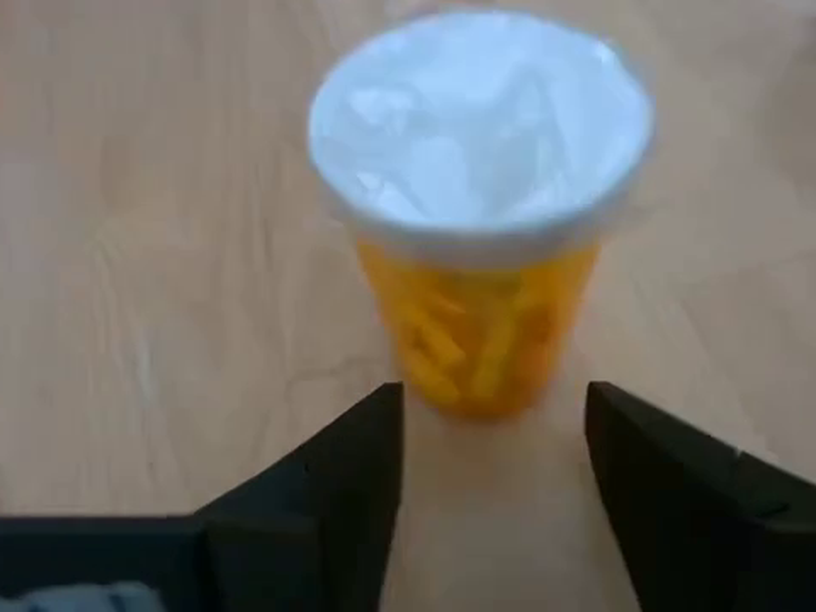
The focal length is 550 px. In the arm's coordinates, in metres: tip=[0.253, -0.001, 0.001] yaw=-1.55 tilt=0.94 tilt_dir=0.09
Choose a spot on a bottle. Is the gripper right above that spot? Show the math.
Bottle: at (481, 204)
Spot straight below the gripper: (493, 402)
Offset right in the image ≈ -0.001 m
Offset up in the image ≈ 0.005 m
Image right, in the arm's axes = (cos(yaw), sin(yaw)) = (cos(-1.55), sin(-1.55)) = (0.021, -1.000)
Image up, in the arm's axes = (-sin(yaw), cos(yaw)) = (1.000, 0.021)
Move = offset right × image right + offset up × image up = -0.001 × (0.021, -1.000) + 0.005 × (1.000, 0.021) = (0.005, 0.001) m
New position = tip + move = (0.253, -0.001) + (0.005, 0.001) = (0.258, 0.000) m
Distance to move = √(0.005² + 0.001²) = 0.005 m
Lined up (within 0.02 m)? 0.005 < 0.02, so yes
